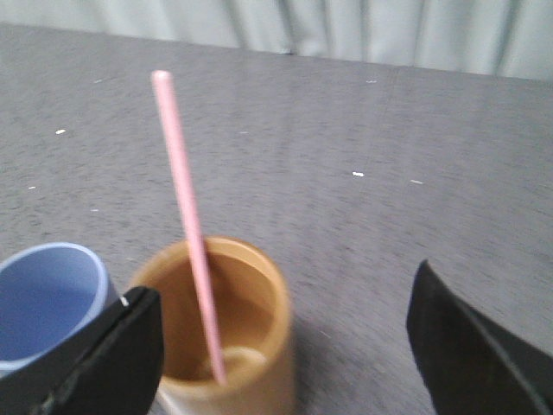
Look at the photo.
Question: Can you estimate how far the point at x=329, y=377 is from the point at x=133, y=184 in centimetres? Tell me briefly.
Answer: Around 28.6cm.

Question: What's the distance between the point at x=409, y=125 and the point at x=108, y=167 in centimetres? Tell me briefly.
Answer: Close to 35.5cm.

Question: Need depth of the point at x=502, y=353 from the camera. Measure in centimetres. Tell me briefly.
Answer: The depth is 7.6cm.

